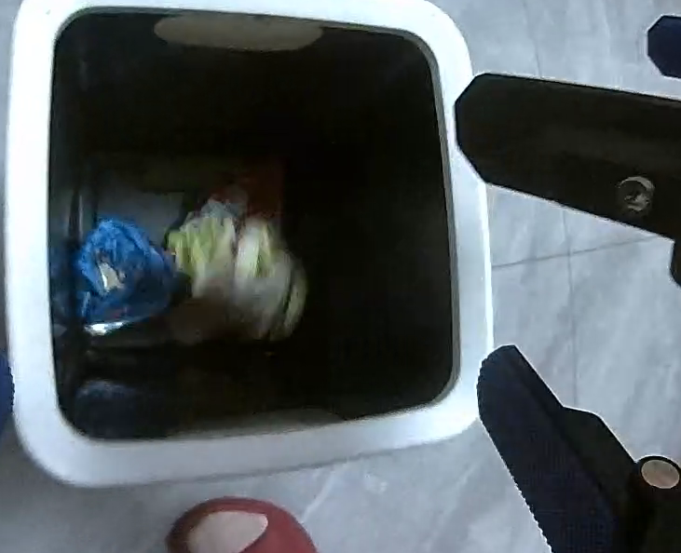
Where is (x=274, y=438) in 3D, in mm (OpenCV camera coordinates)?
(-25, 66, 224)

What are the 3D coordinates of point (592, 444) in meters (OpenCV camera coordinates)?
(0.042, 0.028, 0.084)

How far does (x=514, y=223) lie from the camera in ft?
2.12

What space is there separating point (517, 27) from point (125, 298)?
57.2cm

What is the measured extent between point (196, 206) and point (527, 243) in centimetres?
39.3

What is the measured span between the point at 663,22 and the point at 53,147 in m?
0.23

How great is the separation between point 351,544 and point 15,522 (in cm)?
33.8

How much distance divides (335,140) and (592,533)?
339 mm

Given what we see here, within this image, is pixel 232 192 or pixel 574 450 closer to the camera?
pixel 574 450

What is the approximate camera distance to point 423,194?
0.28 meters

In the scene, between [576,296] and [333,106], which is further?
[576,296]

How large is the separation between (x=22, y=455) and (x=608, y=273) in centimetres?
71.8

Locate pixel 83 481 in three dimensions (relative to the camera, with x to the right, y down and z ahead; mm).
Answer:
(-93, 81, 191)

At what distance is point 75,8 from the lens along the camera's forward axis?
7.47 inches

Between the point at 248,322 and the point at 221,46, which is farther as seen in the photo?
the point at 248,322

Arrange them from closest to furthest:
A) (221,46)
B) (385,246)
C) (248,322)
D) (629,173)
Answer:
(629,173)
(221,46)
(385,246)
(248,322)

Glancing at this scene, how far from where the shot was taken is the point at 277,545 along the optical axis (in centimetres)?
49.3

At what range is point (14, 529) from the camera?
43.0 centimetres

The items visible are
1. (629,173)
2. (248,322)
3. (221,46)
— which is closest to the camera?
(629,173)

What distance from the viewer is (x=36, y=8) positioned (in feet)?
0.59

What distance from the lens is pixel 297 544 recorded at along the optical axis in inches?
20.02

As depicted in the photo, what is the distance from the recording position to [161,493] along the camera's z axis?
488mm

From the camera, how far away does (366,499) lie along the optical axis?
0.57 m
